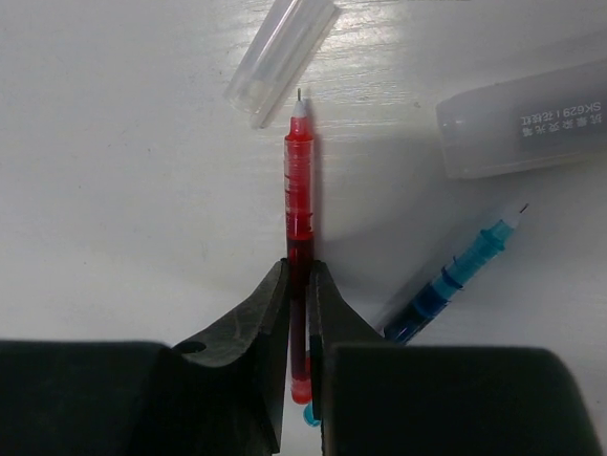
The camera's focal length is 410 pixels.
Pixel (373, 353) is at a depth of 34 millimetres.
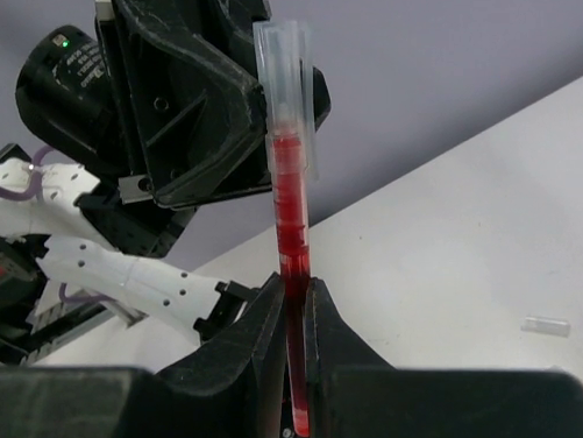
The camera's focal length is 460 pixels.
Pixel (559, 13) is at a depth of 668 millimetres.
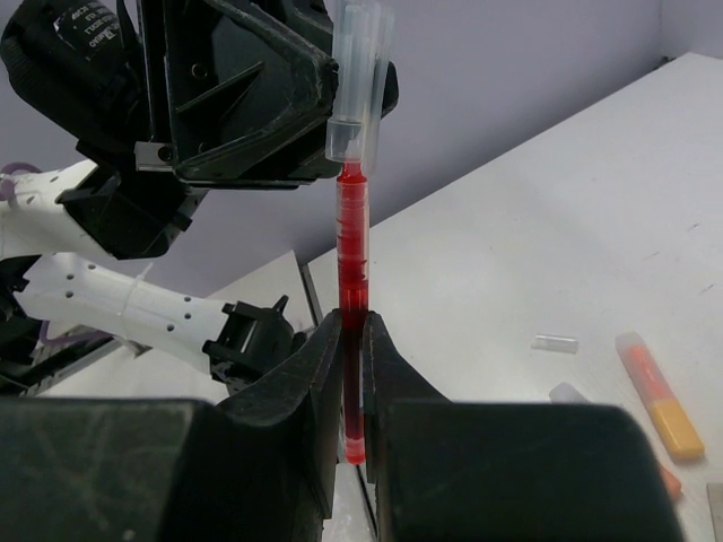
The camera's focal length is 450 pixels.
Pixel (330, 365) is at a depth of 98 millimetres.
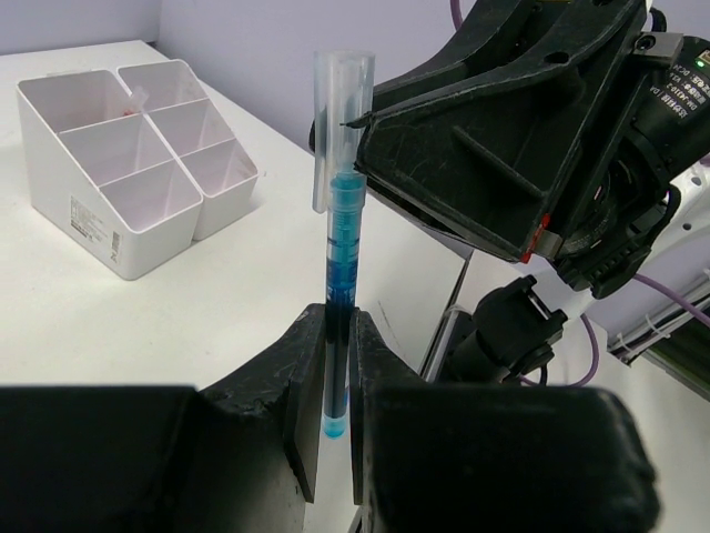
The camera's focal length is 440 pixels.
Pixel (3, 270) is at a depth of 389 millimetres.
